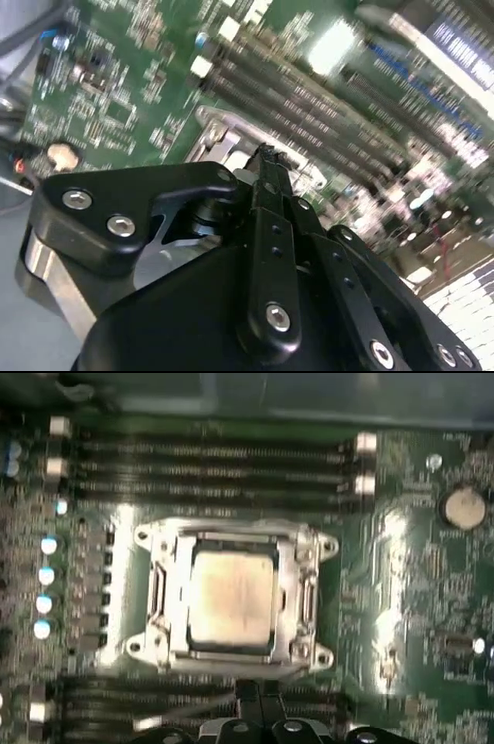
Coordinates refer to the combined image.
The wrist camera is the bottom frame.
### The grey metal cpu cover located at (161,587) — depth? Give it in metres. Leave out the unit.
0.207

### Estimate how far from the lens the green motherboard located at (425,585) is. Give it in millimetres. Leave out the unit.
216

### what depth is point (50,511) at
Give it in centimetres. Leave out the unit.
20.8

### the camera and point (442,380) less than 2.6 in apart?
no

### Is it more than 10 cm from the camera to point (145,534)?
yes

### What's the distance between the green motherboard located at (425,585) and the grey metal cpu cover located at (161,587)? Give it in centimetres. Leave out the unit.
13.3

